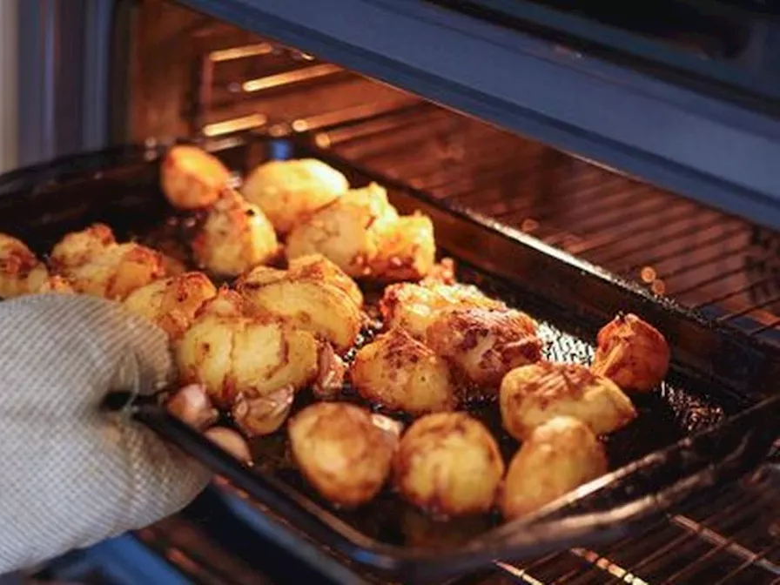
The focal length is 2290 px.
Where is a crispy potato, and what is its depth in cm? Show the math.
Pixel: (243, 353)
Endpoints: (173, 346), (318, 361)
Apparent size = √((318 - 173)² + (361 - 346)²) = 146 px
Physical size ≈ 6.5 cm
Distance from the camera = focal length × physical size / apparent size = 2290 × 6.5 / 146 = 102.0 cm
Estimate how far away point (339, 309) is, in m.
1.067
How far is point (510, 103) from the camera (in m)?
0.971
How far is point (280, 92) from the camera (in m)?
1.288
